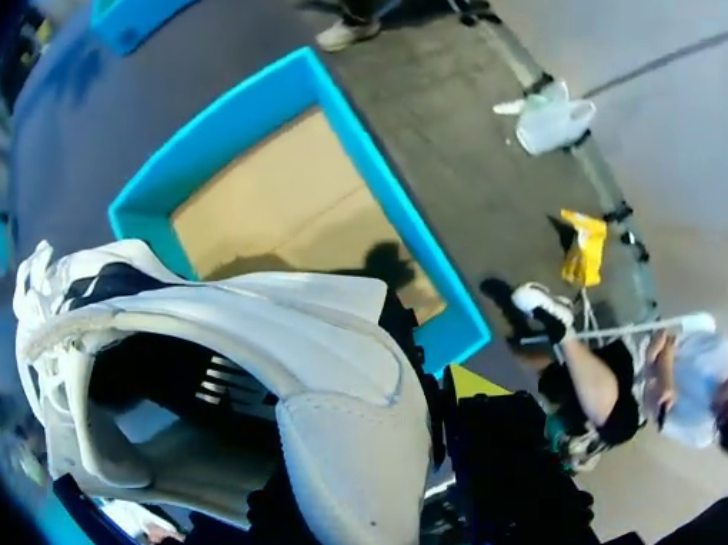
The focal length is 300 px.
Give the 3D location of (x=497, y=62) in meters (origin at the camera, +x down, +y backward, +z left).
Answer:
(-1.038, -1.099, -0.606)

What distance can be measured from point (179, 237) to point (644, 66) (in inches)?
56.57

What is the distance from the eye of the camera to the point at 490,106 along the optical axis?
3.709 feet

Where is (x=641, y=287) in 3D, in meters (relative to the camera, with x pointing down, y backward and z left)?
(0.130, -1.300, -1.733)

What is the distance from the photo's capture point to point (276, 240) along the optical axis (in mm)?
409

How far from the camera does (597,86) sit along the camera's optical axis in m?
0.804

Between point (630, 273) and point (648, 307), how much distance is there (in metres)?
0.374

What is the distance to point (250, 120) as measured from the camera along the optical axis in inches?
12.76

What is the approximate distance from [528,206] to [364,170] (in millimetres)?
1136

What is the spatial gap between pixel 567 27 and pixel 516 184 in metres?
0.788

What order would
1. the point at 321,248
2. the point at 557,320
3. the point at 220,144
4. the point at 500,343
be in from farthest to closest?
the point at 557,320
the point at 500,343
the point at 321,248
the point at 220,144

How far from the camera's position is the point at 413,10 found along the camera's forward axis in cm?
105.1

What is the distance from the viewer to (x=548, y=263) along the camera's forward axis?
4.066ft

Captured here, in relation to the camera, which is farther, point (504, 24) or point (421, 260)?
point (504, 24)

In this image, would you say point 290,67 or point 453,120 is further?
point 453,120

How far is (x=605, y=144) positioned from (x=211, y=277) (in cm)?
162.2

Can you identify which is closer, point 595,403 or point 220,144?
point 220,144

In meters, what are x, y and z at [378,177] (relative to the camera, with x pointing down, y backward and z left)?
(-0.097, -0.297, -0.014)

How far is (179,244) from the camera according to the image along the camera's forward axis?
39.9 cm

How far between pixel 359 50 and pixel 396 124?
422 mm

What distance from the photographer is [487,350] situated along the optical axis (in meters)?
0.452

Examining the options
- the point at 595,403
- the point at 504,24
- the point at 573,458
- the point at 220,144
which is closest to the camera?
the point at 220,144

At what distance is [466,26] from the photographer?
3.499 feet
